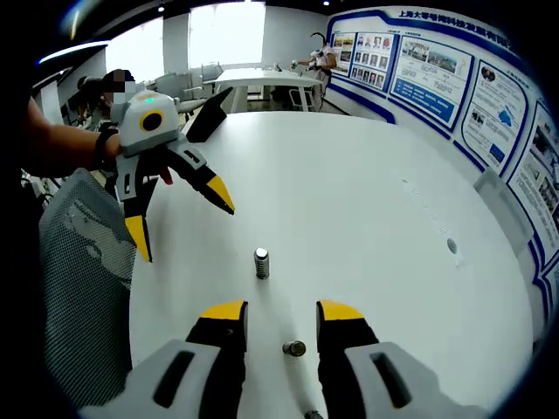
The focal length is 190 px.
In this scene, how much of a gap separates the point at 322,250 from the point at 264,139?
0.348 meters

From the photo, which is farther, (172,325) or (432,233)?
(432,233)

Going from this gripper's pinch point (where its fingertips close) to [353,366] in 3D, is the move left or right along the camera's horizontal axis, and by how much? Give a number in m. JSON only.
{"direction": "right", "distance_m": 0.021}

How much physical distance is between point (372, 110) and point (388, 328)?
121.92 inches

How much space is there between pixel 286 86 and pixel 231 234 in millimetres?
2344

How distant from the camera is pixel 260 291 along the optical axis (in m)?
0.210

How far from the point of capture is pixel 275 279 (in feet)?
0.727

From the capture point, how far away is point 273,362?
153 mm

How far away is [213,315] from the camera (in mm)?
83

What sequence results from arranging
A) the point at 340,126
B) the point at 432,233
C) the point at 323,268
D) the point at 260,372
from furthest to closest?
the point at 340,126
the point at 432,233
the point at 323,268
the point at 260,372

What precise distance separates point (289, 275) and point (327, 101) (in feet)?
14.452

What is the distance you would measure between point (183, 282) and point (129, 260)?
126mm

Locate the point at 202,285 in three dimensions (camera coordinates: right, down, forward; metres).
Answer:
(-0.101, 0.088, 0.206)

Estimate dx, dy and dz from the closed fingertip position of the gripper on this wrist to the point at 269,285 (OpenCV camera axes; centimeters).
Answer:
(-2.0, 2.3, 9.1)

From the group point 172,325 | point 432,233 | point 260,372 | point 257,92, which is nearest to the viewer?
point 260,372

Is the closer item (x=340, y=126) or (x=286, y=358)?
(x=286, y=358)

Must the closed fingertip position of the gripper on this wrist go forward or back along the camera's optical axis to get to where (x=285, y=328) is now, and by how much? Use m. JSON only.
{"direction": "forward", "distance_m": 0.056}

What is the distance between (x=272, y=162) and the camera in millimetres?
389

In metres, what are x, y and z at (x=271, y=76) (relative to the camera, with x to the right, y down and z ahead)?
(-0.132, -1.588, 1.659)

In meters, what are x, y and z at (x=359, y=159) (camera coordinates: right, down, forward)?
(0.201, -0.149, 0.440)

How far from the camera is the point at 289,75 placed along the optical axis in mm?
1828

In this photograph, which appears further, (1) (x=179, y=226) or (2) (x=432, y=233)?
(2) (x=432, y=233)

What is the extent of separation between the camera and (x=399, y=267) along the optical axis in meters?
0.241

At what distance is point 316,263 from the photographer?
242 millimetres

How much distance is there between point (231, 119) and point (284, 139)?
0.250 metres

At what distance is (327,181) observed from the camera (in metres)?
0.363

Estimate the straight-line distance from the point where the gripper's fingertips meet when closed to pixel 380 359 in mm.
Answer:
86
